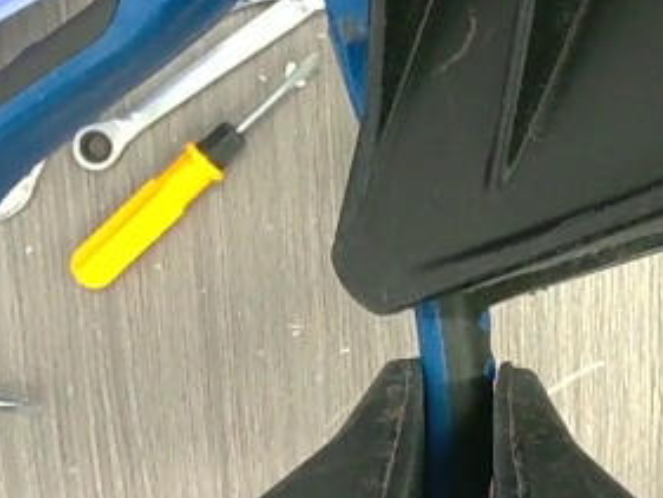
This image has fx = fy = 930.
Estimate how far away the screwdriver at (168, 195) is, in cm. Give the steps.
Physical size ≈ 13.2 cm
Opposite edges: (77, 281), (318, 57)
Size in the image = √((318 - 77)² + (281 - 57)²) = 329 px
Distance = focal length · physical size / size in the image = 930 · 13.2 / 329 = 37.3 cm
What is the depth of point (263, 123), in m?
0.383
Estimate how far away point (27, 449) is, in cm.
39.4
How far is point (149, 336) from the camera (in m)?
0.391
